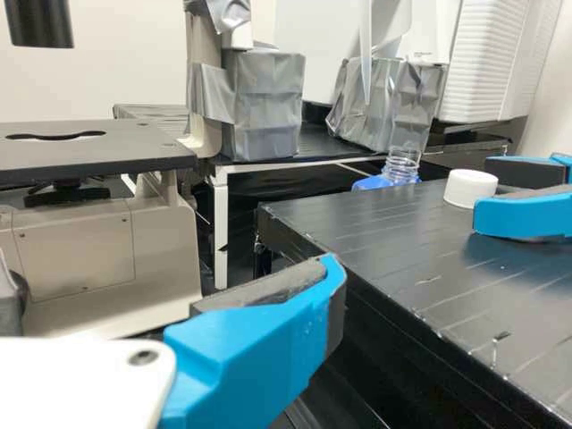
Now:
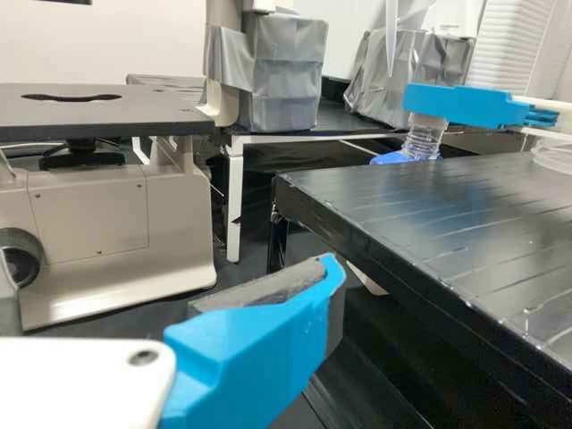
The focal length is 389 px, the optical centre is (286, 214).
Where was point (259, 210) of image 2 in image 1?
[246, 235]
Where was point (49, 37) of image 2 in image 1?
[35, 70]
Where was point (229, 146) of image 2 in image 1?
[213, 176]
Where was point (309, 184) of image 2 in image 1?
[290, 215]
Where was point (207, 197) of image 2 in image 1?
[193, 227]
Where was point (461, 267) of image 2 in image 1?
[434, 297]
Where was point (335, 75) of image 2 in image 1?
[317, 100]
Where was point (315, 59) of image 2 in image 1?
[294, 90]
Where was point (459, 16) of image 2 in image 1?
[432, 44]
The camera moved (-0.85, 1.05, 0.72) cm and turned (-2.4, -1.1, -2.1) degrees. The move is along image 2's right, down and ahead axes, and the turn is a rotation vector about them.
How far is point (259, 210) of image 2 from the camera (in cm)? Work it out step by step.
In image 1: (246, 235)
Lens distortion: small
Without the rotation = (246, 235) rotated by (2.4, 1.1, 2.1) degrees = (253, 217)
Shift in y = 217 - 210 = 7 px, too small to triangulate
Depth ~ 59.6 cm
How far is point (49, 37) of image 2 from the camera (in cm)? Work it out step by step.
In image 1: (35, 70)
Lens distortion: small
Without the rotation = (35, 70) rotated by (2.4, 1.1, 2.1) degrees = (47, 44)
Shift in y = 44 - 37 = 7 px, too small to triangulate
Depth ~ 76.5 cm
